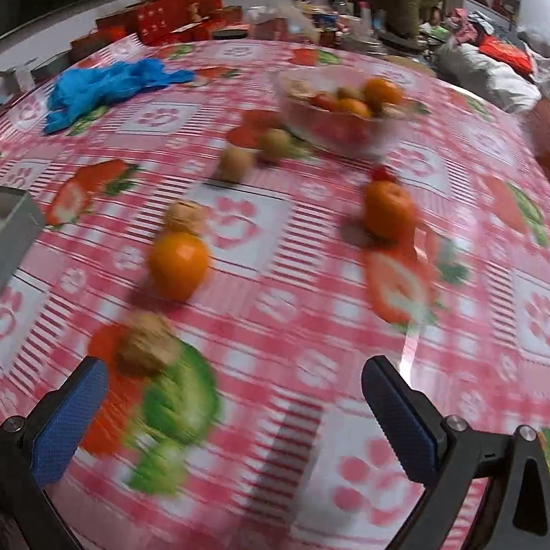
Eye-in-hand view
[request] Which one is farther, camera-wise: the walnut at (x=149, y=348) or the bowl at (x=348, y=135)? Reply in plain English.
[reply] Between the walnut at (x=149, y=348) and the bowl at (x=348, y=135), the more distant from the lens is the bowl.
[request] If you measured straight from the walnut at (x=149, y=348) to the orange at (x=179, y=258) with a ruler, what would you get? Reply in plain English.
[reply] The walnut at (x=149, y=348) and the orange at (x=179, y=258) sit about 4.6 cm from each other.
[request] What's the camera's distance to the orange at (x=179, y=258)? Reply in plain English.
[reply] The range from the camera to the orange at (x=179, y=258) is 14.7 cm.
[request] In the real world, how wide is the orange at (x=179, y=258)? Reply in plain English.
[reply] The true width of the orange at (x=179, y=258) is 3.0 cm.
